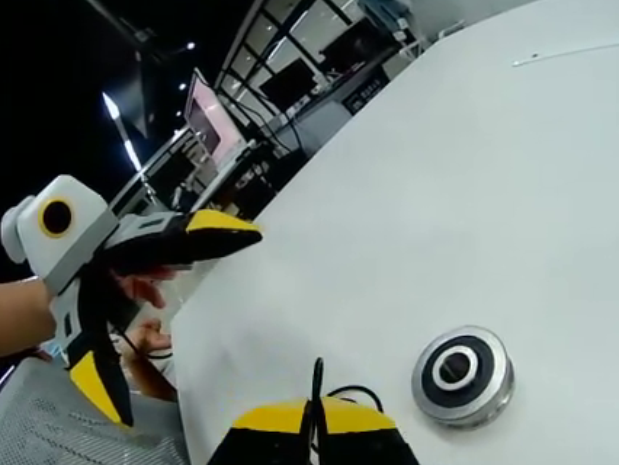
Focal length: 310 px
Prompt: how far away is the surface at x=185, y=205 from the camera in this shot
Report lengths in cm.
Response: 348.5 centimetres

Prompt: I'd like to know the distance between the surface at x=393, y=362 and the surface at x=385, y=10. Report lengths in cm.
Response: 240.8 centimetres

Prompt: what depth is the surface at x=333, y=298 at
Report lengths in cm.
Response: 23.3 centimetres

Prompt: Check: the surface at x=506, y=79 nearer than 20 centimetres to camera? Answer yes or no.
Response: no

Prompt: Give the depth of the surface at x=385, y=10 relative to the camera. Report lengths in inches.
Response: 69.9 inches

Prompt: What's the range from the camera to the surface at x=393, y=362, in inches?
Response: 5.9 inches

